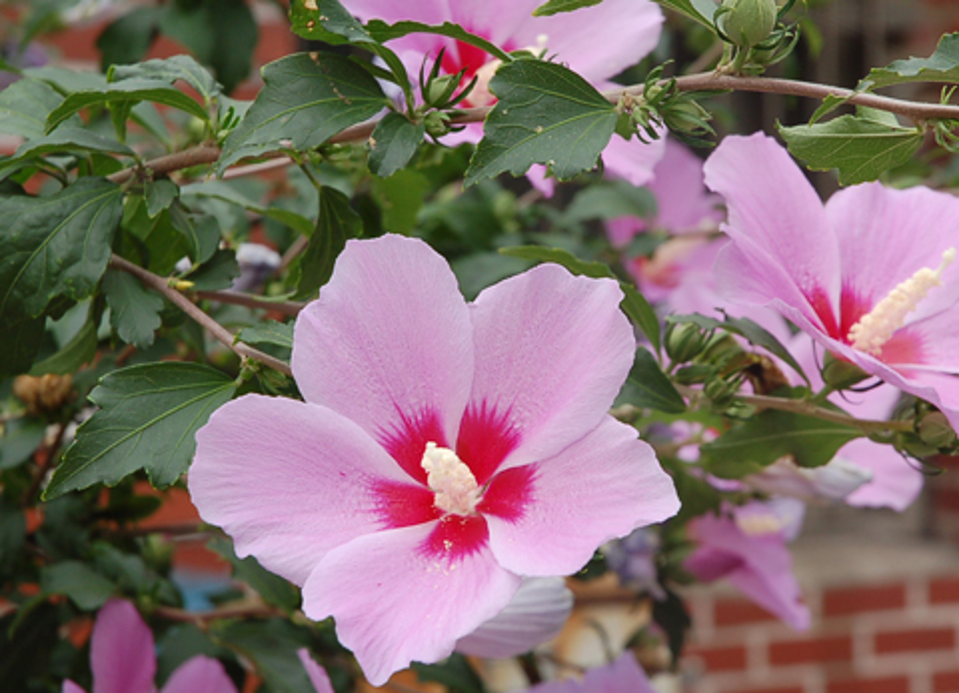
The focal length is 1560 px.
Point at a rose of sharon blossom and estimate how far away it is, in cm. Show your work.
Position in the image: (434, 448)
Edges: (238, 544), (634, 344)
Apparent size = √((634 − 238)² + (544 − 344)²) = 444 px
Actual size ≈ 9.3 cm
Depth = focal length × actual size / apparent size = 1560 × 9.3 / 444 = 32.7 cm
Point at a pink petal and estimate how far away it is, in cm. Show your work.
Position in the image: (388, 342)
Edges: (372, 240), (410, 474)
Apparent size = √((410 − 372)² + (474 − 240)²) = 237 px
Actual size ≈ 5.0 cm
Depth = focal length × actual size / apparent size = 1560 × 5.0 / 237 = 32.9 cm
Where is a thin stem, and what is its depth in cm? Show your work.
Position in the image: (198, 314)
Edges: (112, 256), (290, 374)
Apparent size = √((290 − 112)² + (374 − 256)²) = 214 px
Actual size ≈ 4.9 cm
Depth = focal length × actual size / apparent size = 1560 × 4.9 / 214 = 35.7 cm
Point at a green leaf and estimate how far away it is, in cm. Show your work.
Position in the image: (142, 426)
Edges: (44, 492), (218, 372)
Apparent size = √((218 − 44)² + (492 − 372)²) = 211 px
Actual size ≈ 4.8 cm
Depth = focal length × actual size / apparent size = 1560 × 4.8 / 211 = 35.5 cm
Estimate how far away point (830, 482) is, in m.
0.450
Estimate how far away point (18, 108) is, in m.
0.394
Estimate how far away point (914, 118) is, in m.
0.342
